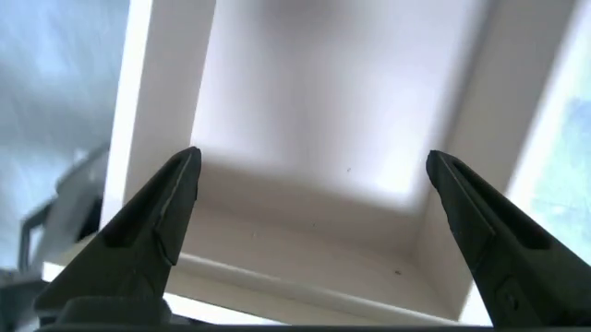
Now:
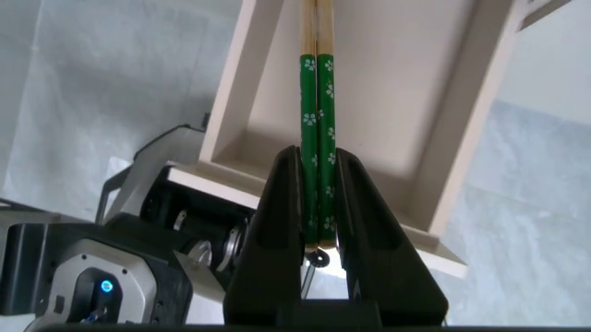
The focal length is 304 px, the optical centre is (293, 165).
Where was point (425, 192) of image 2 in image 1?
[444, 243]
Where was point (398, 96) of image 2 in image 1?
[398, 99]
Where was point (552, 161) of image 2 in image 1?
[569, 151]
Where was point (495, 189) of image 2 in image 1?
hidden
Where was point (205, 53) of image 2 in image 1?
hidden
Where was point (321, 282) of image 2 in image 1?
hidden
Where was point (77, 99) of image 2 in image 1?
out of view
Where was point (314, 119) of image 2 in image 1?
moved
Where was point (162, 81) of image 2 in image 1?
[95, 79]
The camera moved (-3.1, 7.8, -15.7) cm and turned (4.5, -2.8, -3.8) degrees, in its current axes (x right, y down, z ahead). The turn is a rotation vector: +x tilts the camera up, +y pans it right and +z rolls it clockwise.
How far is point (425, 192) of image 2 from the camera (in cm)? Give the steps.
Match in image 1: (444, 243)
Lens distortion: small
Corrected for the turn = (444, 243) rotated by (-4.5, 2.8, 3.8) degrees = (460, 282)
Parallax in y = 282 - 192 = 90 px
Pixels from centre = 282 - 165 = 117 px
Depth = (focal length * move down - pixels from centre * move ahead) / parallax = (304 * 7.8 - 117 * (-15.7)) / 90 = (2371.2 - (-1836.9)) / 90 = 4208.1 / 90 = 46.8 cm
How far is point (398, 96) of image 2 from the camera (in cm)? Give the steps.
Match in image 1: (398, 99)
Lens distortion: small
Corrected for the turn = (398, 99) rotated by (-4.5, 2.8, 3.8) degrees = (417, 130)
Parallax in y = 130 - 96 = 34 px
Pixels from centre = 130 - 165 = -35 px
Depth = (focal length * move down - pixels from centre * move ahead) / parallax = (304 * 7.8 - (-35) * (-15.7)) / 34 = (2371.2 - 549.5) / 34 = 1821.7 / 34 = 53.6 cm
